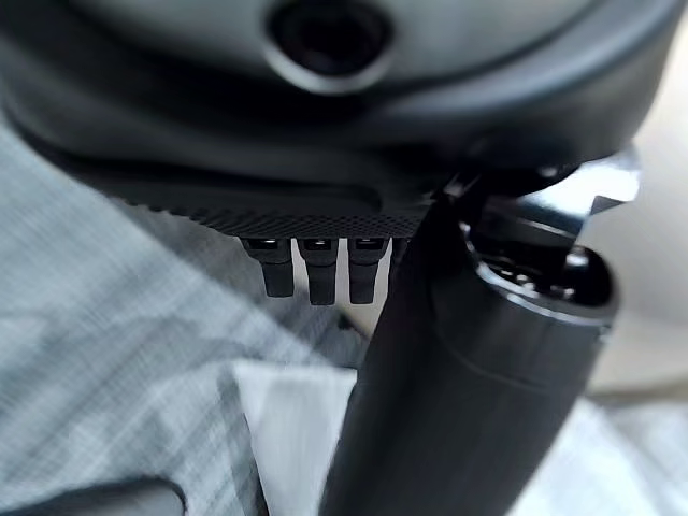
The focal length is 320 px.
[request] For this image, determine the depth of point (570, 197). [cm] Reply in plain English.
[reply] The camera sees point (570, 197) at a depth of 6.2 centimeters.
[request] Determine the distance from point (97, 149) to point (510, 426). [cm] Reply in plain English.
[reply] Between point (97, 149) and point (510, 426), the distance is 9.7 centimeters.
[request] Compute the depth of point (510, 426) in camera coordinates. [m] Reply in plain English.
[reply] Point (510, 426) has a depth from the camera of 0.067 meters.
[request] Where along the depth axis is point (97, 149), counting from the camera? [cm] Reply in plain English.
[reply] Point (97, 149) lies at roughly 6.1 centimeters from the camera.
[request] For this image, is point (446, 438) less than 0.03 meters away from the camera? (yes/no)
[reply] no
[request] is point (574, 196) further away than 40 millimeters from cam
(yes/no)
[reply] yes
